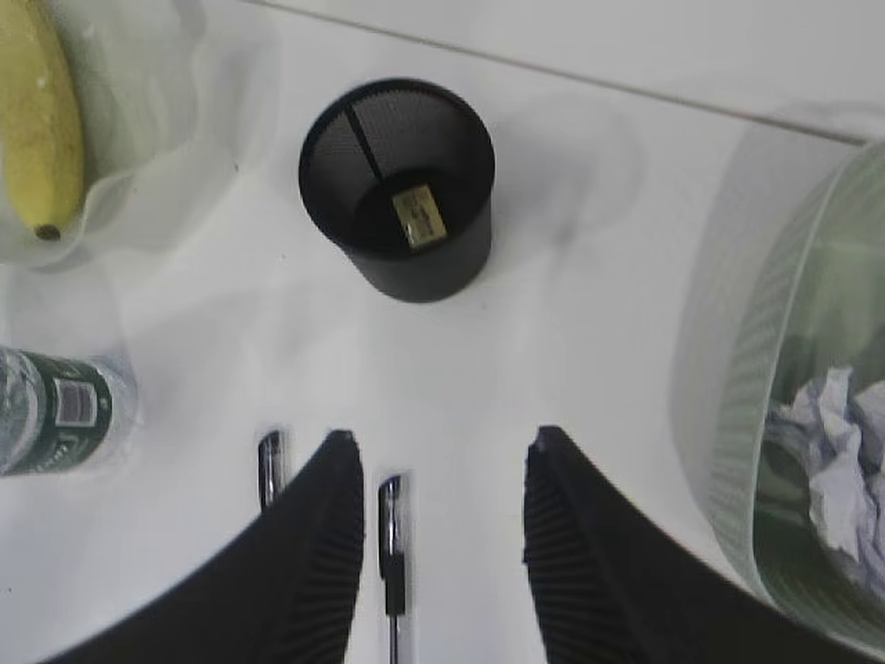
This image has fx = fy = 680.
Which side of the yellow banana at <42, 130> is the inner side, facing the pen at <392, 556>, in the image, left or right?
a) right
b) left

a

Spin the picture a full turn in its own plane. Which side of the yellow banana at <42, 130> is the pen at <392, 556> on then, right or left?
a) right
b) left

a

